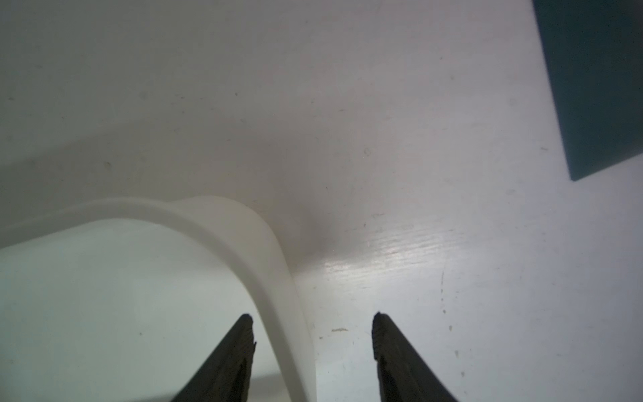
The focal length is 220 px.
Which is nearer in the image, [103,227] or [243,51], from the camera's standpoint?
[243,51]

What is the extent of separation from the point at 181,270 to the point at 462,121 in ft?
0.605

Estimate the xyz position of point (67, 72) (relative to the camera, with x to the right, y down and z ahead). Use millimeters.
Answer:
(-139, -65, 124)

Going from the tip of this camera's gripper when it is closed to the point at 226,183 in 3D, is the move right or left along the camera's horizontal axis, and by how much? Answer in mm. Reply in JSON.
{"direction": "left", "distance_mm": 54}

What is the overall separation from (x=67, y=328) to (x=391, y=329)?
21.8cm

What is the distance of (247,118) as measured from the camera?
0.124 m

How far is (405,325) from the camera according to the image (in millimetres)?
144

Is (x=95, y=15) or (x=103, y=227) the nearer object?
(x=95, y=15)

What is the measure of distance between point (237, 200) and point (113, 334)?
0.130 m

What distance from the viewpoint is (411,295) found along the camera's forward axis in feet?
0.460

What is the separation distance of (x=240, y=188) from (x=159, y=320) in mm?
105

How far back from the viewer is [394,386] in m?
0.078

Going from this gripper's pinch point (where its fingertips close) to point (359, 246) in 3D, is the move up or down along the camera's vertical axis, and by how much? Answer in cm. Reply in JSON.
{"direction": "up", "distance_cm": 2.3}

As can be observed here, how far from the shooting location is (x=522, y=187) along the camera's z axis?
0.124 meters

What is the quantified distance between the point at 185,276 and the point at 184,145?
77mm

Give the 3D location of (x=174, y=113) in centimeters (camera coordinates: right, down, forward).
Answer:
(-8.0, -4.4, 12.6)

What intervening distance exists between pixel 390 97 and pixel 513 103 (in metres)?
0.064

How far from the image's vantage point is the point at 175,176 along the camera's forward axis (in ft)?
0.433

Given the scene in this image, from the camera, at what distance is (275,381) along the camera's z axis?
0.514 ft

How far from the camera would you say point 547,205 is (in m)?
0.126

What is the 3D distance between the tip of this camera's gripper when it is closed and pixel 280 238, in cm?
5.5

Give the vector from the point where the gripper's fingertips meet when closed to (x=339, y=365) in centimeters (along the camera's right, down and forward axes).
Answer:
(1.5, 5.6, 5.7)

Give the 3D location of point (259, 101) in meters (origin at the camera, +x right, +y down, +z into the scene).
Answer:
(-0.032, -0.049, 0.122)

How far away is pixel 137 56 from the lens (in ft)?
0.398
